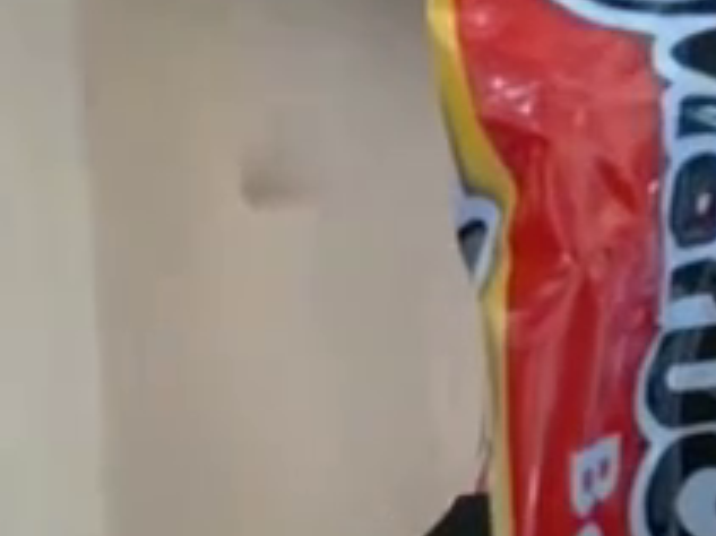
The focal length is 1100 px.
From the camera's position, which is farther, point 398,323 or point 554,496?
point 398,323

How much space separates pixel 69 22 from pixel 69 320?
0.097 meters

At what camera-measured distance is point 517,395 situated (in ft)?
0.237

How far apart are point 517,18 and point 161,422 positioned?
25.8 centimetres

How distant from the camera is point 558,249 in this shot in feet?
0.239

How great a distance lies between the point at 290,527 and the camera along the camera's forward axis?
307 millimetres

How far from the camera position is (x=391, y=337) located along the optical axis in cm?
32.3

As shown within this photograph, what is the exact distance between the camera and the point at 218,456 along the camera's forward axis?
0.316 meters

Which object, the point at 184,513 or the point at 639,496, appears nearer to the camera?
the point at 639,496

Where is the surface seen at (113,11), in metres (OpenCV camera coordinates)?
(-0.074, -0.079, 0.366)

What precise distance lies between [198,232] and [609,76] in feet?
0.891

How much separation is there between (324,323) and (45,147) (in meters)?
0.102

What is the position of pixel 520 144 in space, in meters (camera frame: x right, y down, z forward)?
(0.011, -0.008, 0.076)

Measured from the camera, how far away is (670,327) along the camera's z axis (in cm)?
6.8

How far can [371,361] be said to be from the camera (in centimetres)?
32.1

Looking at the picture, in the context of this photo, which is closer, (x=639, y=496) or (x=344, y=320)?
(x=639, y=496)

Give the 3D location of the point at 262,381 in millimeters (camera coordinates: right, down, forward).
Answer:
(-26, 33, 322)

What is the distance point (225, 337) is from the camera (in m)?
0.327

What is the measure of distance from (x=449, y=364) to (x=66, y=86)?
0.482 ft

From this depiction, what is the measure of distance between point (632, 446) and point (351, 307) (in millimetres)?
260

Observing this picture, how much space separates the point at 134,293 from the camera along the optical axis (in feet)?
1.097
